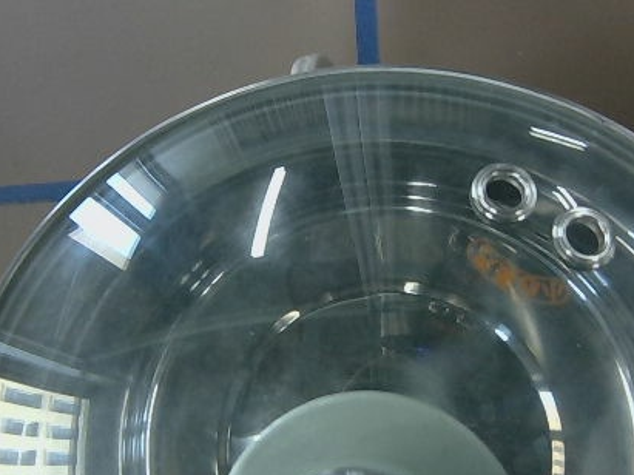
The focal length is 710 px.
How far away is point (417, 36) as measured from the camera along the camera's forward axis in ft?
1.088

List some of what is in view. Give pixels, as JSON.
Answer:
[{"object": "lid", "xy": [313, 276]}]

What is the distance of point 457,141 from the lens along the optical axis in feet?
0.666

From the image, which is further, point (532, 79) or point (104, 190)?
point (532, 79)

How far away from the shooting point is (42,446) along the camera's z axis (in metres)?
0.215

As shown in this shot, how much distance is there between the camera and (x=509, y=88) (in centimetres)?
18.6

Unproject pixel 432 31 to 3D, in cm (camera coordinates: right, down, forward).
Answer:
(5.4, -9.5, 33.1)

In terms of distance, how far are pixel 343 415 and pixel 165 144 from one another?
93 mm

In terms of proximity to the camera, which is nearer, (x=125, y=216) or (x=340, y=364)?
(x=125, y=216)

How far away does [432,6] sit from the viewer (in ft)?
1.089

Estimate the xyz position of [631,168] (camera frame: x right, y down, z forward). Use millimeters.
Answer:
(82, -18, 182)

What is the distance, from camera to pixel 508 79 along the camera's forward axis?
0.323m

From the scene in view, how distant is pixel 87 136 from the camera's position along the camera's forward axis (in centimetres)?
35.2

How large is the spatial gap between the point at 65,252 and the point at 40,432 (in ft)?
0.183

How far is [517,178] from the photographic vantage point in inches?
8.08

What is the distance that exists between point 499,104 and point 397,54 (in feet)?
0.498

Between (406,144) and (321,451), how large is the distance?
0.320 feet

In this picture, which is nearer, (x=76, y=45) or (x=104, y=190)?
(x=104, y=190)
